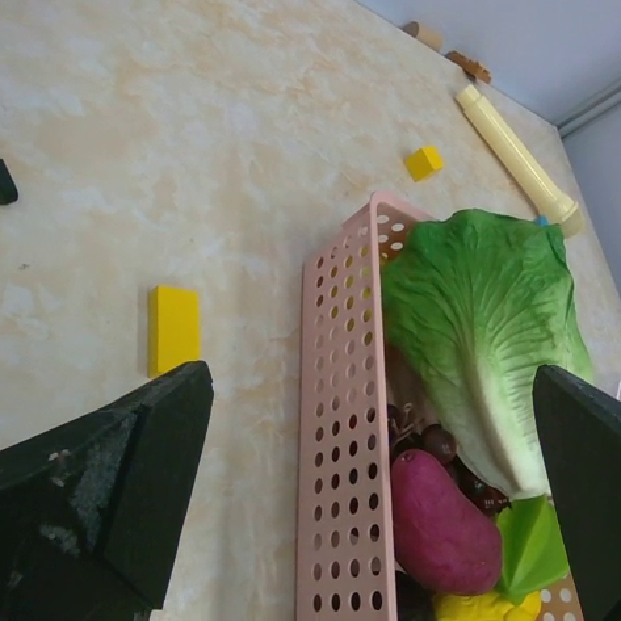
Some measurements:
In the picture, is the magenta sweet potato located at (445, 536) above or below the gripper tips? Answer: below
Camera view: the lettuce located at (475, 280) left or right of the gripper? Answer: right
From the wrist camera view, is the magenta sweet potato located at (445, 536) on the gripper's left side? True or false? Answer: false
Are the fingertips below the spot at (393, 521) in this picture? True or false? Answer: false
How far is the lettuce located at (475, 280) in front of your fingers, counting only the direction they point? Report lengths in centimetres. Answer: 14
